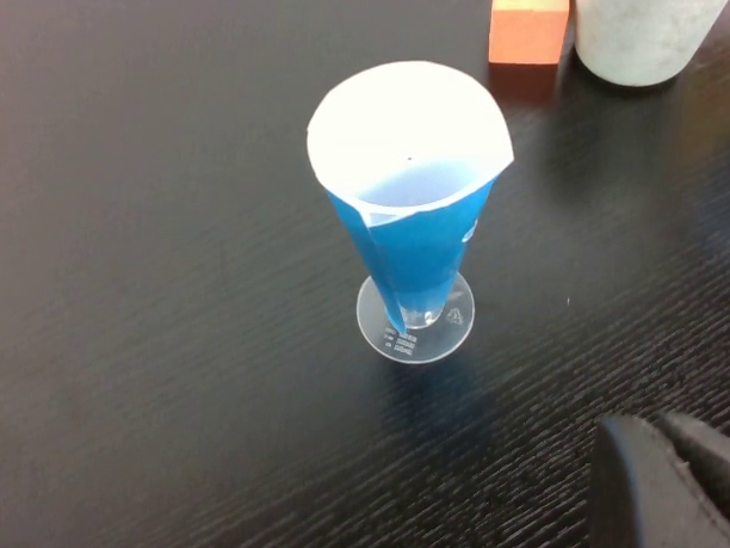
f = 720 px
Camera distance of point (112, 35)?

17.0 inches

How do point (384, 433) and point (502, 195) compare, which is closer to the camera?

point (384, 433)

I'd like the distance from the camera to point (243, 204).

14.3 inches

